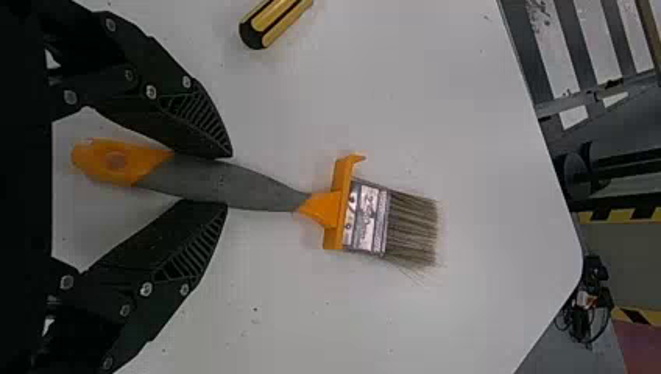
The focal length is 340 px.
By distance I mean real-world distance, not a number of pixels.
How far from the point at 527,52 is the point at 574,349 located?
1.57 metres

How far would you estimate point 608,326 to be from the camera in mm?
1897

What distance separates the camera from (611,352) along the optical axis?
6.258 feet

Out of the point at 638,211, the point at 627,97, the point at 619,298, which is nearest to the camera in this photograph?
the point at 638,211

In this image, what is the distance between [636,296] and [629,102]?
137.0cm

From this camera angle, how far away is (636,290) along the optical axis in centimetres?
193.6

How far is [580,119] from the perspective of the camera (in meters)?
2.03

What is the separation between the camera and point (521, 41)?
1.76 meters

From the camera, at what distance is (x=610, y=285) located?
2033mm

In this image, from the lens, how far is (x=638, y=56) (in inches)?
101.14

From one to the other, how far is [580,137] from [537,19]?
0.74 m

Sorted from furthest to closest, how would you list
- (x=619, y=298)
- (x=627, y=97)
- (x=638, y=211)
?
(x=627, y=97)
(x=619, y=298)
(x=638, y=211)

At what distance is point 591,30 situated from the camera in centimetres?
221.5

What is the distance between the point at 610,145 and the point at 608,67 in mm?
552

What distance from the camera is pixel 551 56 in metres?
1.91

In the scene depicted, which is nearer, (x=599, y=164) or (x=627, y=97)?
(x=599, y=164)

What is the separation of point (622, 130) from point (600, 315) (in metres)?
1.28

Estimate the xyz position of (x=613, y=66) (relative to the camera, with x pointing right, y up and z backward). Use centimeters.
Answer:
(191.9, 82.6, -232.0)

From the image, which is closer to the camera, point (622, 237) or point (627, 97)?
point (622, 237)

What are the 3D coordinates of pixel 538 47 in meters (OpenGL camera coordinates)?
(1.116, 0.761, -1.847)

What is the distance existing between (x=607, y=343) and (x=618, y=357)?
0.508 ft

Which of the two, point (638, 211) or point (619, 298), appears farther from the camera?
point (619, 298)

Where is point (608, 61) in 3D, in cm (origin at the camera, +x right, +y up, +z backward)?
(186.3, 84.7, -229.0)
